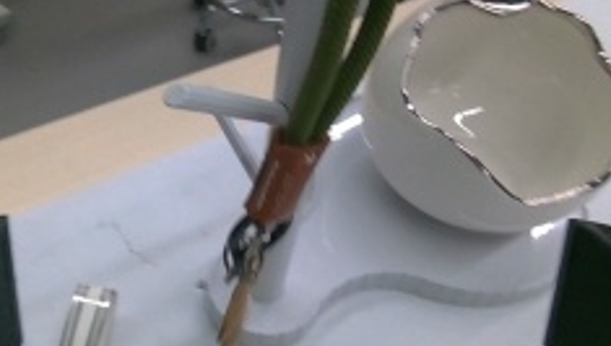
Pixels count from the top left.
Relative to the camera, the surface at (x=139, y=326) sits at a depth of 271 mm.
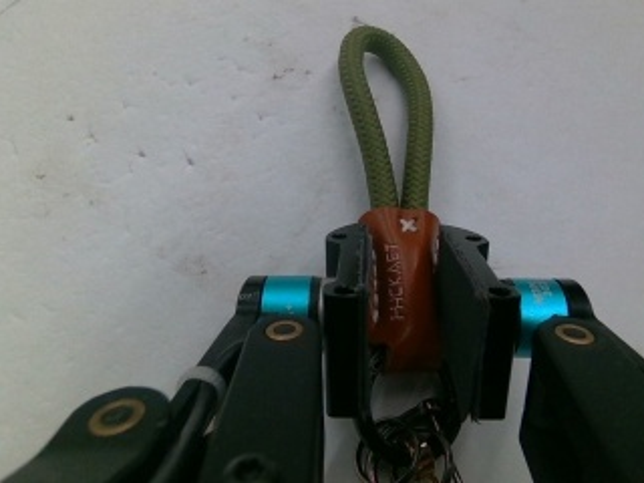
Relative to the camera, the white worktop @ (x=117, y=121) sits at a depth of 135 mm.
